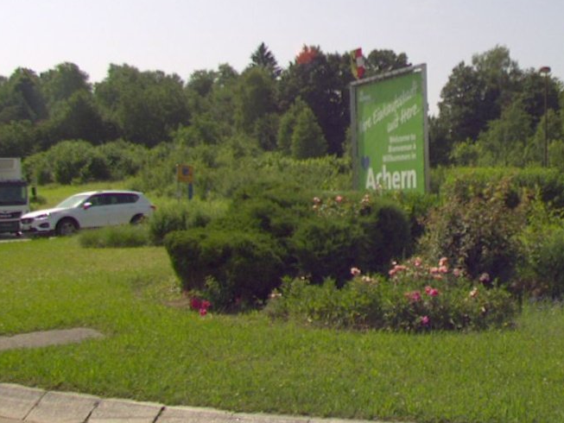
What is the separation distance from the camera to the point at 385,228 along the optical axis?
10398 mm

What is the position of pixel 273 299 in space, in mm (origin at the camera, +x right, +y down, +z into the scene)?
(-69, 873, 8951)

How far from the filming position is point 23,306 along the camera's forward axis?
9722 mm

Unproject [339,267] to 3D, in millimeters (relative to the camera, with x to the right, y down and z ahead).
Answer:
(644, 596, 9483)

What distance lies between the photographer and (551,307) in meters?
8.76

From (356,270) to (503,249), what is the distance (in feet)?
5.38

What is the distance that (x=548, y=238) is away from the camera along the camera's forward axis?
931cm

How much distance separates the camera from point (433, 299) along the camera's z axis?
7.87 meters

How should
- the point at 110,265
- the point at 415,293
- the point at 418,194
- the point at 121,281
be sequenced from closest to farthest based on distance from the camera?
the point at 415,293 → the point at 121,281 → the point at 418,194 → the point at 110,265

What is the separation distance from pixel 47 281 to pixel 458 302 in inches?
255

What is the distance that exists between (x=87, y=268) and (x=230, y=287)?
590cm

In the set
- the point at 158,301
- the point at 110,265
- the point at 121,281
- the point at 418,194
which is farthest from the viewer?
the point at 110,265

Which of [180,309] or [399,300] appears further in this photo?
[180,309]

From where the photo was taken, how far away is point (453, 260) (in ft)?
30.0

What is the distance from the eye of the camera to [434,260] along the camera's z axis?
9.82 meters

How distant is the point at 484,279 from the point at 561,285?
0.84m

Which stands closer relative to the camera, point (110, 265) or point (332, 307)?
point (332, 307)

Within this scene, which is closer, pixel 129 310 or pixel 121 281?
pixel 129 310

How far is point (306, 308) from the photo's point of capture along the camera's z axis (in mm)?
8440

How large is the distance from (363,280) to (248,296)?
1250 mm

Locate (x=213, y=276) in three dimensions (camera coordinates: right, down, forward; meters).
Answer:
(-0.71, 0.68, 9.40)

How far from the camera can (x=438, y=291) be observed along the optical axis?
881 cm

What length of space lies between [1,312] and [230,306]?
2.40 metres
